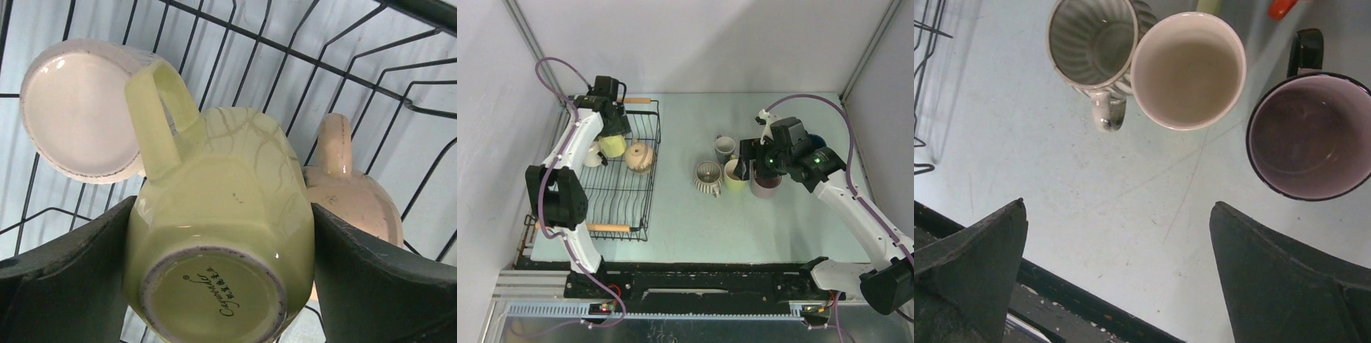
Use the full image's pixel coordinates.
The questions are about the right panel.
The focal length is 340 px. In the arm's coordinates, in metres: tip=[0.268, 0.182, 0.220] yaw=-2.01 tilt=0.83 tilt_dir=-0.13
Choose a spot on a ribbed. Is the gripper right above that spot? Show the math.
Ribbed: pixel (1092, 34)
Where the gripper would land: (1184, 162)
Error right in the image: about -0.094 m
Error up in the image: about 0.129 m
Image right, in the arm's axes = (cos(yaw), sin(yaw)) = (cos(-2.01), sin(-2.01)) = (-0.425, -0.905)
Image up, in the arm's axes = (-sin(yaw), cos(yaw)) = (0.905, -0.425)
Move = error right * image right + error up * image up = -0.094 * (-0.425, -0.905) + 0.129 * (0.905, -0.425) = (0.157, 0.030) m
Goal = tip + move = (0.268, 0.182) + (0.157, 0.030) = (0.425, 0.212) m
Length of the move = sqrt(0.157^2 + 0.030^2) = 0.160 m
Lined up (within 0.02 m)? 0.160 >= 0.02, so no
